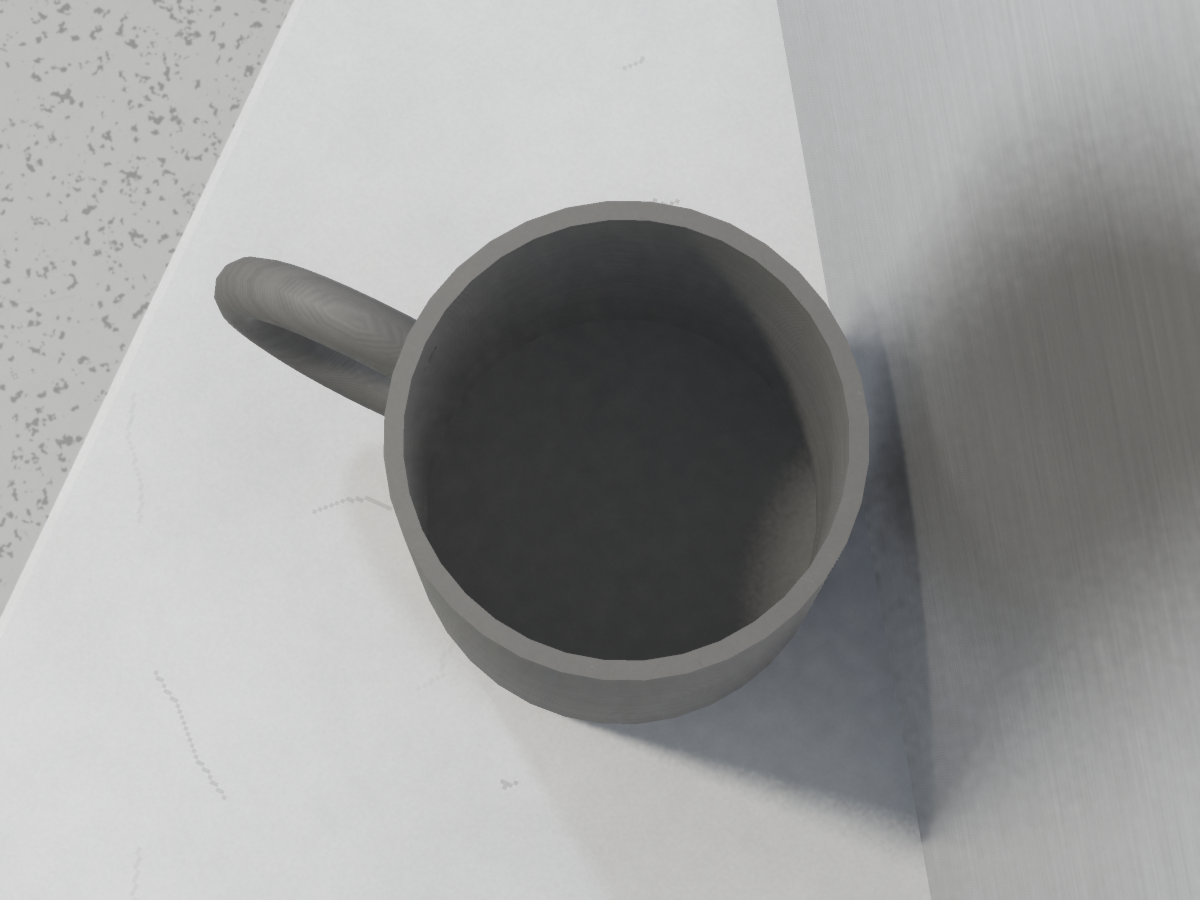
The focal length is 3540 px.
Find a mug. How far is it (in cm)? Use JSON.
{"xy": [599, 447], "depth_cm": 61.8}
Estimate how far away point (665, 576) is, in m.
0.615
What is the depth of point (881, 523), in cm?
59.5
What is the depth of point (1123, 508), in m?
0.357
